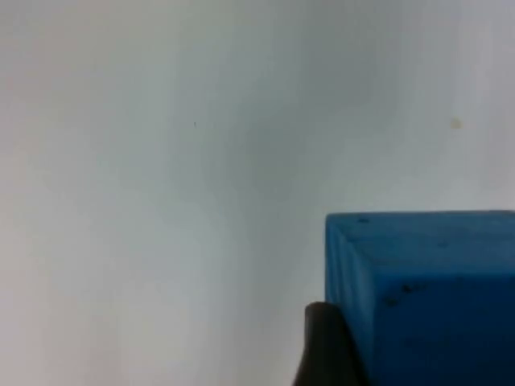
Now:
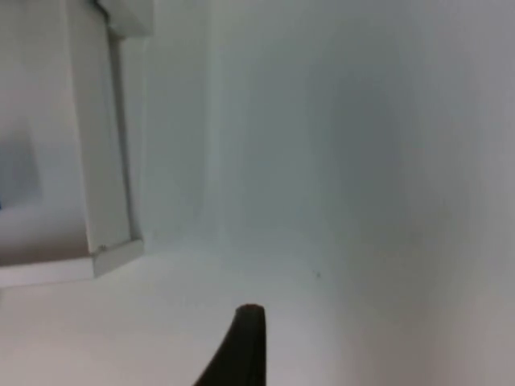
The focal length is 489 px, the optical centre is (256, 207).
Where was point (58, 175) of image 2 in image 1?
out of view
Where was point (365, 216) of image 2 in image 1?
out of view
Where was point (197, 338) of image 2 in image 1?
out of view
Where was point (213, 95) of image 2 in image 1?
out of view
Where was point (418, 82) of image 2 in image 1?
[123, 326]
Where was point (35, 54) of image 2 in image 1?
out of view
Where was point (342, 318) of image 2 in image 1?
out of view
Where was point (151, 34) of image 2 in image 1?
out of view
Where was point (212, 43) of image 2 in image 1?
out of view
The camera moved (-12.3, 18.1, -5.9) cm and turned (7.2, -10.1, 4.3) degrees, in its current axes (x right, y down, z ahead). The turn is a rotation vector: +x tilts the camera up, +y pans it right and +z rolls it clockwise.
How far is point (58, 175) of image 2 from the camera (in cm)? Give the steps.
Same point in image 1: out of view, so can't triangulate
Depth ~ 34.6 cm
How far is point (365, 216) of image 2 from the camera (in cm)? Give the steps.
Same point in image 1: out of view, so can't triangulate
Depth ~ 31.7 cm
